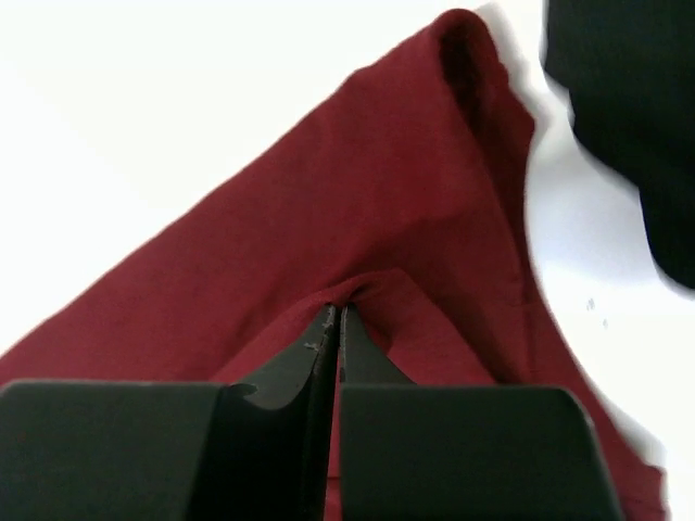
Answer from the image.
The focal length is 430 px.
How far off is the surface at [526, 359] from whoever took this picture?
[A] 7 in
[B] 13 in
[A]
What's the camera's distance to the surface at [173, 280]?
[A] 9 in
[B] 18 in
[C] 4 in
[A]
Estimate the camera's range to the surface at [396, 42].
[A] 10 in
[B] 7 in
[B]
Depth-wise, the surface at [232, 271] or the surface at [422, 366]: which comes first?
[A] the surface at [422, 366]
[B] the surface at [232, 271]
[A]
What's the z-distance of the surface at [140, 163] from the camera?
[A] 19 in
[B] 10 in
[B]
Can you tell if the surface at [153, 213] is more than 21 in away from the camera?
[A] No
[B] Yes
[A]
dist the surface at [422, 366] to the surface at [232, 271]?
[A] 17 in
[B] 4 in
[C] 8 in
[B]
